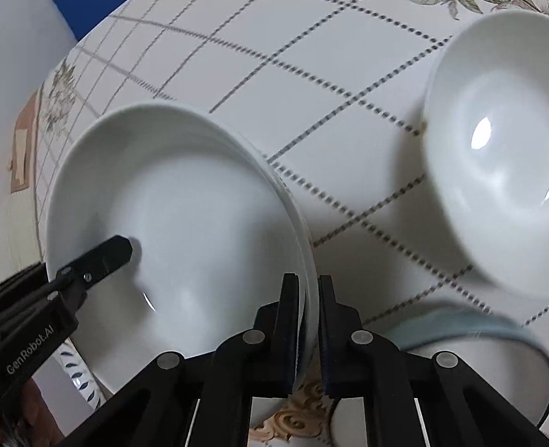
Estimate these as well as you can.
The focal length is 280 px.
Next, the distance between the plain white bowl at (536, 157) and the blue-rimmed bowl at (477, 338).
A. 204 millimeters B. 106 millimeters
B
Tell me: the blue-rimmed bowl at (477, 338) or the point at (122, 78), which is nearer the camera?
A. the point at (122, 78) B. the blue-rimmed bowl at (477, 338)
B
Estimate how far from the lens the plain white bowl at (536, 157) is.
A. 184 millimeters B. 348 millimeters C. 97 millimeters
C
the point at (298, 2) vs the point at (278, 330), which is further away
A. the point at (298, 2) B. the point at (278, 330)
A
